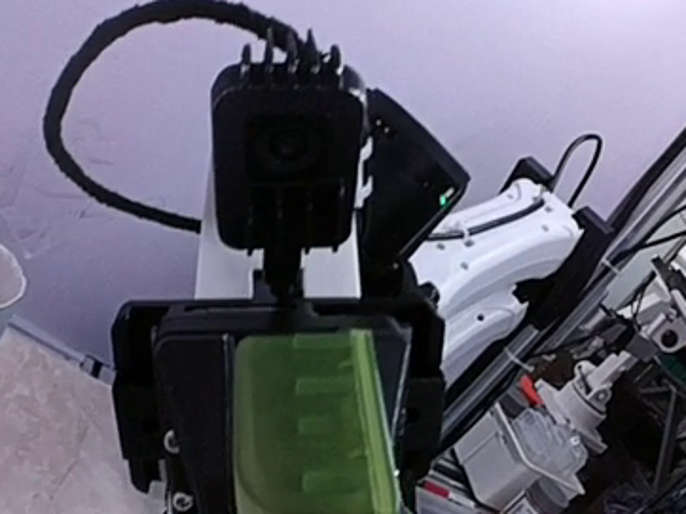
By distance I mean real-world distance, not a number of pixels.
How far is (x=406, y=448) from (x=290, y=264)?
0.226 ft

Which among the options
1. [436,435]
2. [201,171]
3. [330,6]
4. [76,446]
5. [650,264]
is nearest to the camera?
[436,435]

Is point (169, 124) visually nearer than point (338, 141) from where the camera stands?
No

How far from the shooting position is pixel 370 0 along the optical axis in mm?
549

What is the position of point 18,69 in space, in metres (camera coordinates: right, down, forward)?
(-0.291, -0.168, 0.536)

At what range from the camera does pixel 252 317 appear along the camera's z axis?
0.617 ft

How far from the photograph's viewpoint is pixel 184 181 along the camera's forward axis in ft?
1.985

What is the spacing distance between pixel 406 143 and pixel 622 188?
457mm

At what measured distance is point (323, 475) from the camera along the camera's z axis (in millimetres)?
94

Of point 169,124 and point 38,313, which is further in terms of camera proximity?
point 38,313

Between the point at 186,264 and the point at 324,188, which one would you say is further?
the point at 186,264

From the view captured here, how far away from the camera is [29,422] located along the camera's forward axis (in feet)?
1.596

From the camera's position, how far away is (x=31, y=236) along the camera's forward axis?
0.606 metres

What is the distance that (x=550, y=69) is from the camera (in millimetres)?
594

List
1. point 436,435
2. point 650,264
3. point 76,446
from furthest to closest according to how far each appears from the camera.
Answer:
point 650,264
point 76,446
point 436,435

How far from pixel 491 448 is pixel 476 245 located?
0.537 metres

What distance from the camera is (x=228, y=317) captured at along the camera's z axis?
7.33 inches

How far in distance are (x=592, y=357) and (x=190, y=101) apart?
105.7 cm

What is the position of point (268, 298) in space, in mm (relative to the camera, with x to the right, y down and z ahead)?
(-22, 12, 199)

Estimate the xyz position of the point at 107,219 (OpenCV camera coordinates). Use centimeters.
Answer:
(-22.4, -3.7, 61.1)

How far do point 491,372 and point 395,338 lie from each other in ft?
1.876

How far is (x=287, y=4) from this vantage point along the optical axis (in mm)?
544

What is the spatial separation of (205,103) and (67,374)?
0.881 feet
